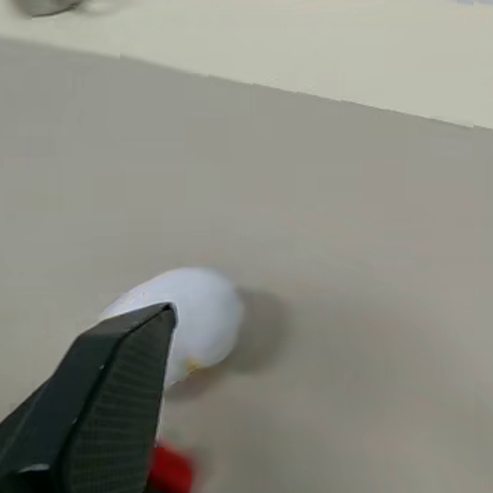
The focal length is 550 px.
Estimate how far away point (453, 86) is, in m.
0.382
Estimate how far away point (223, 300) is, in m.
0.242
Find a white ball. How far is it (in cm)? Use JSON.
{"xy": [206, 301], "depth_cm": 23.8}
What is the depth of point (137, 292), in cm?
24.6
